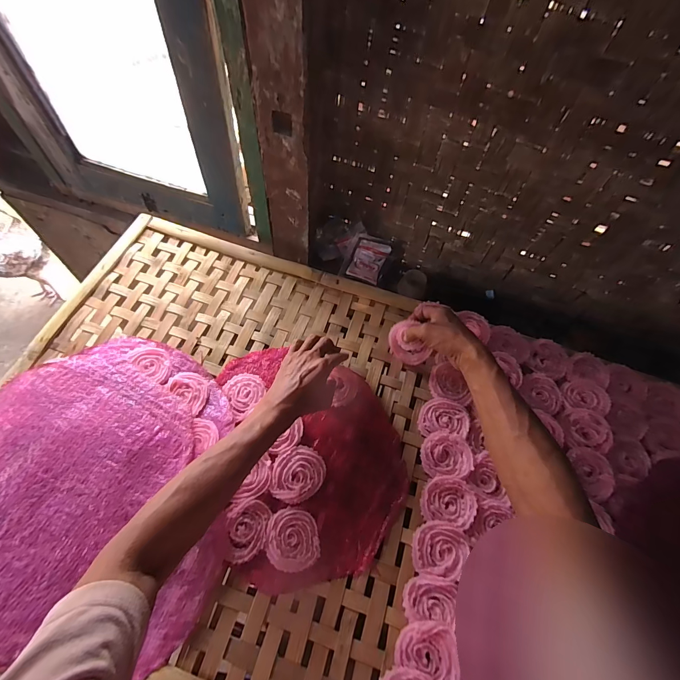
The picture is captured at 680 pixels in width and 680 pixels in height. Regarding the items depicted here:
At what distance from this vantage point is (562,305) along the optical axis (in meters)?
0.747

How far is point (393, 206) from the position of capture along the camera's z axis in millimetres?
706

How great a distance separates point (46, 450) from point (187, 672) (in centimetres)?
31.4

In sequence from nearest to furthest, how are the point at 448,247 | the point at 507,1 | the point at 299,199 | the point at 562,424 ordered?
the point at 507,1 < the point at 562,424 < the point at 299,199 < the point at 448,247

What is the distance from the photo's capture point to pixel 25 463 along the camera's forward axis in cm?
43.6

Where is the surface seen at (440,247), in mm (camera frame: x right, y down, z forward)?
(215, -200, 744)

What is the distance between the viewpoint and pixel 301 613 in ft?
1.372

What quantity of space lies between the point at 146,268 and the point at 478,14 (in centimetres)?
63.1

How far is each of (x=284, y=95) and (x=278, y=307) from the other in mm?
322

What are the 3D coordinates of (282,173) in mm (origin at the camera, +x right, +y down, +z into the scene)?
(-102, -296, 616)

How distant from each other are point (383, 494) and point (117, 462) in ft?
1.169

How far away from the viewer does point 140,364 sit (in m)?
0.528

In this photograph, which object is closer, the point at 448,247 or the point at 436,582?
the point at 436,582

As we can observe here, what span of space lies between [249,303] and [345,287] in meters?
0.180

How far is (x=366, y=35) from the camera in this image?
487mm

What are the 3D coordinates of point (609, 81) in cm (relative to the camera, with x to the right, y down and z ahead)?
(33.7, -32.3, 43.3)

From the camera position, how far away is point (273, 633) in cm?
40.7

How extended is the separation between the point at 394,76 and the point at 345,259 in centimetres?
35.9

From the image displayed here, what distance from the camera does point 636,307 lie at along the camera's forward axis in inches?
26.83

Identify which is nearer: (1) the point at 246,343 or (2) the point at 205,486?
(2) the point at 205,486

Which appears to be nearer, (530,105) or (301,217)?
(530,105)

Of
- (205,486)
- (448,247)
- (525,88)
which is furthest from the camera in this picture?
(448,247)

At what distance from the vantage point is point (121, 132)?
78.7 cm
